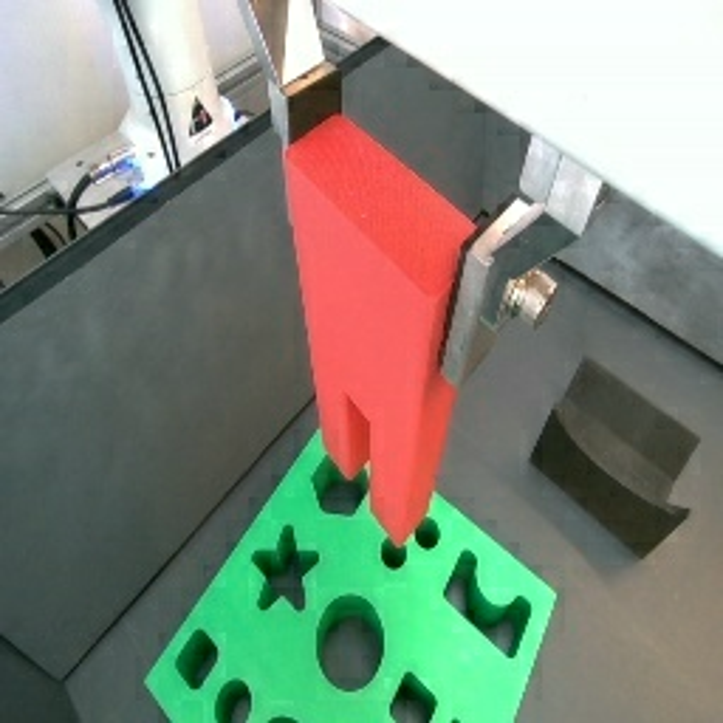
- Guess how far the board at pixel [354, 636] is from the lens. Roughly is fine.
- 384 millimeters
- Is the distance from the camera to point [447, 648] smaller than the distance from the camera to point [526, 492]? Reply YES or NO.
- YES
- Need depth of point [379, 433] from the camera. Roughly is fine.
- 187 millimeters
